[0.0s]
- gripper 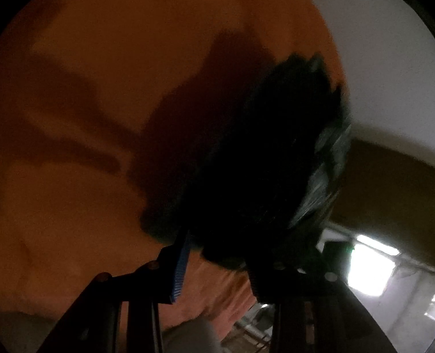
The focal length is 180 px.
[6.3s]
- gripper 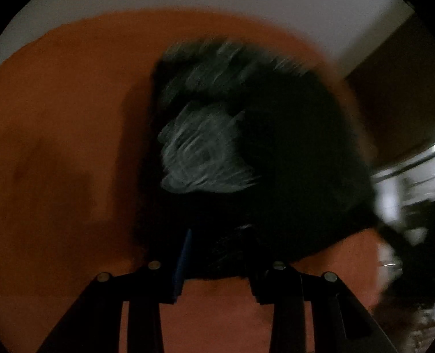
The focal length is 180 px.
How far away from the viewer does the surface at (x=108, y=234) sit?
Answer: It's 6.3 inches away.
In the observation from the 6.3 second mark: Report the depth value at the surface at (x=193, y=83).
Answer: 5.6 inches.
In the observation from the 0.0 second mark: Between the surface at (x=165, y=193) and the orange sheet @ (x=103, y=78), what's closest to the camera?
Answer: Looks like the orange sheet @ (x=103, y=78).
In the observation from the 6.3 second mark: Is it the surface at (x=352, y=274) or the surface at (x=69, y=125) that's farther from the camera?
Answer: The surface at (x=352, y=274) is further.
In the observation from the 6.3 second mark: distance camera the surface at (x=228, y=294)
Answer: 6.9 inches, roughly.
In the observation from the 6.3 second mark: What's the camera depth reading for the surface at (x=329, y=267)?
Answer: It's 8.7 inches away.
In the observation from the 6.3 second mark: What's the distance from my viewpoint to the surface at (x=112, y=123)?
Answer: 7.6 inches, roughly.
